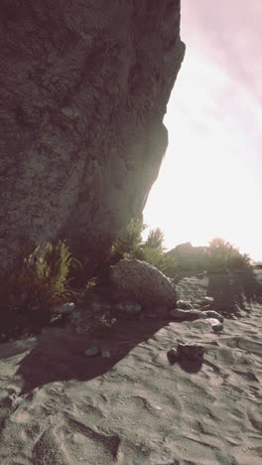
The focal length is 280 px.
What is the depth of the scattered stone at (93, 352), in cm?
392.4
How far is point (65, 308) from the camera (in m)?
5.227
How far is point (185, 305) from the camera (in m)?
6.480
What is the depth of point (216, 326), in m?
5.375
